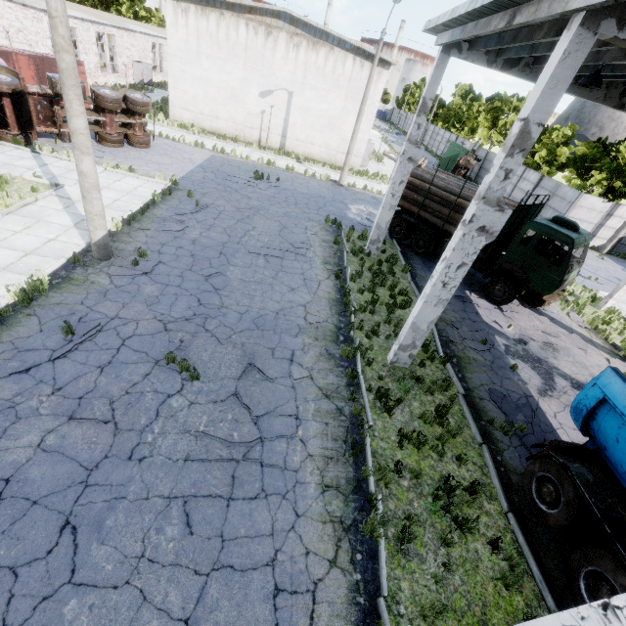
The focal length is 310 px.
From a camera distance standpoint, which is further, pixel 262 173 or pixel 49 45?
pixel 49 45

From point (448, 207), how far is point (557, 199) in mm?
19563

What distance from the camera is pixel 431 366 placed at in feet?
31.6

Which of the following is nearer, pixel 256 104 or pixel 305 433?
pixel 305 433

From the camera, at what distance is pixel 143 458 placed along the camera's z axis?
224 inches

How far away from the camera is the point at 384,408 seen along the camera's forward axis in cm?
786

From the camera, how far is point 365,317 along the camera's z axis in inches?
426

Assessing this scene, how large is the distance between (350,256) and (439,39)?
786 cm

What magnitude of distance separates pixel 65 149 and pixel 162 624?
20.6 metres

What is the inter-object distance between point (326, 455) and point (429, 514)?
2265 millimetres

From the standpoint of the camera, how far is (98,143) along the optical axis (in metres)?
18.1

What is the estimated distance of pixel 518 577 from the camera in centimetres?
537

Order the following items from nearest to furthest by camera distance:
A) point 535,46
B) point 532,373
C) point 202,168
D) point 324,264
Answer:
point 535,46, point 532,373, point 324,264, point 202,168

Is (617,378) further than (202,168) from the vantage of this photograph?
No

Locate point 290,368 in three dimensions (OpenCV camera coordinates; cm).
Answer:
(-58, 144, 818)

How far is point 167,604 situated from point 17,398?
466 centimetres

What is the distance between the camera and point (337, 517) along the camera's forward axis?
5.68 metres

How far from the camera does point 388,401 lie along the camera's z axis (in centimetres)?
811

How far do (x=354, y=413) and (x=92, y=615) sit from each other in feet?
17.6

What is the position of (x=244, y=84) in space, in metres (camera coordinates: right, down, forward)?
(-5.37, -17.80, 24.39)

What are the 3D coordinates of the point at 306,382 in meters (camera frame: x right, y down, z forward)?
(-0.16, 1.78, 7.95)

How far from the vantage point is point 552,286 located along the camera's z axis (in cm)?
1205

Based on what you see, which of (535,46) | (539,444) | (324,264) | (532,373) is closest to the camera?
(539,444)
